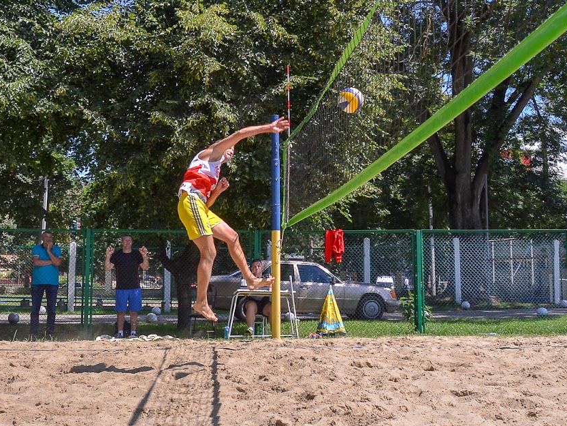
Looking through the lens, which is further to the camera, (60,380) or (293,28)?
(293,28)

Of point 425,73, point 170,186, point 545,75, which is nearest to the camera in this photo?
point 425,73

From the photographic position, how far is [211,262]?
5295mm

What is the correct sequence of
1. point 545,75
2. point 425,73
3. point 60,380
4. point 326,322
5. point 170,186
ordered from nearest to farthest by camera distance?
1. point 60,380
2. point 425,73
3. point 326,322
4. point 170,186
5. point 545,75

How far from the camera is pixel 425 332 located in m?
9.40

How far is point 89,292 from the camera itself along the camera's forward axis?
9.27m

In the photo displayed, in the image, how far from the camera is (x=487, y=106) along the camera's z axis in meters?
19.4

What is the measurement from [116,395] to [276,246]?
10.3 feet

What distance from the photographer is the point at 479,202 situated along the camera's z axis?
21.7 meters

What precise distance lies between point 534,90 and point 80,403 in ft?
56.5

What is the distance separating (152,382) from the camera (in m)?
5.25

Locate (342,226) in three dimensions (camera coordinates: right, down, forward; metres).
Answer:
(2.47, 0.57, 24.79)

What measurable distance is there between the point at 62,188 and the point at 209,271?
17877 mm

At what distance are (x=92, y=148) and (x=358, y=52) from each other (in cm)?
669

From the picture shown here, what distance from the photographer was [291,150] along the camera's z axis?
861 centimetres

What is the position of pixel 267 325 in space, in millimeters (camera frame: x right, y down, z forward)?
(-256, 1755, 9255)

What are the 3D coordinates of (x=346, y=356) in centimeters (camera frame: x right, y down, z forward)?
(64, 144, 600)

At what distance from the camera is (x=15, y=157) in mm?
10117

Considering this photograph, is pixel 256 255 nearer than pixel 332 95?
No

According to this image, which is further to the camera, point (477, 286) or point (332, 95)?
point (477, 286)

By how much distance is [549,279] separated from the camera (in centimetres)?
1120

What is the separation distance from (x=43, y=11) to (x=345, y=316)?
326 inches

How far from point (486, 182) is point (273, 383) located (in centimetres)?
1881
